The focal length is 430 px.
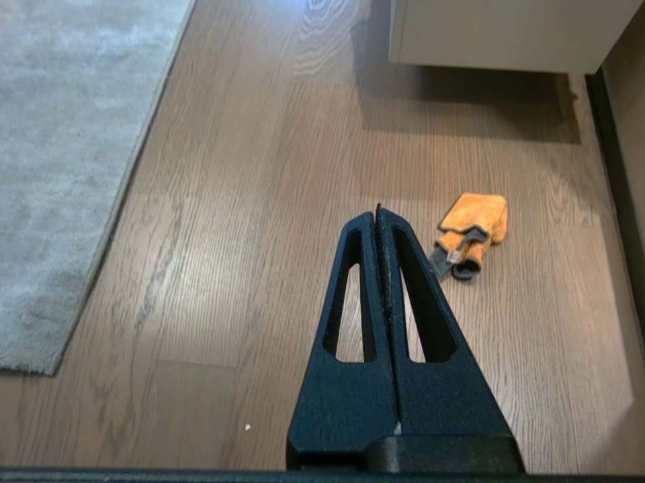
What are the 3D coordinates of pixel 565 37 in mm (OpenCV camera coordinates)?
(411, -348, 703)

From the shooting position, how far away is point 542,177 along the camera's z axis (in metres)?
0.798

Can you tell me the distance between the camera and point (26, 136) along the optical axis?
866mm

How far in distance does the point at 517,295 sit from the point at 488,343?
100mm

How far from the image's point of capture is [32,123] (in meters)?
0.881

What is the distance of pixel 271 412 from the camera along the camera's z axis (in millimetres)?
627

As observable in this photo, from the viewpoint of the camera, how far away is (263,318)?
69.1 cm

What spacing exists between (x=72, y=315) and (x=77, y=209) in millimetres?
202

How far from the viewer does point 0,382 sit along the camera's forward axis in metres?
0.667

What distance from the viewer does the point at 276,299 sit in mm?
703

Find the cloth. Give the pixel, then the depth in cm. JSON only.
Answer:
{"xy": [470, 235], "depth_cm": 67.7}

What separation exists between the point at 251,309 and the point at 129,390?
21.6 cm

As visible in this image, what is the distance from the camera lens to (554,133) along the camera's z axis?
844 millimetres

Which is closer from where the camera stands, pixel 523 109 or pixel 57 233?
pixel 57 233

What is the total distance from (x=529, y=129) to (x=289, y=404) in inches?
27.49

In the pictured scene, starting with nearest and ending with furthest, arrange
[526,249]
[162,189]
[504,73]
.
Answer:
[526,249] → [162,189] → [504,73]

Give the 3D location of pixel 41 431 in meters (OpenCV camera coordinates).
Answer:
(-0.413, 0.280, 0.634)

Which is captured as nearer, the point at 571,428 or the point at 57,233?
the point at 571,428
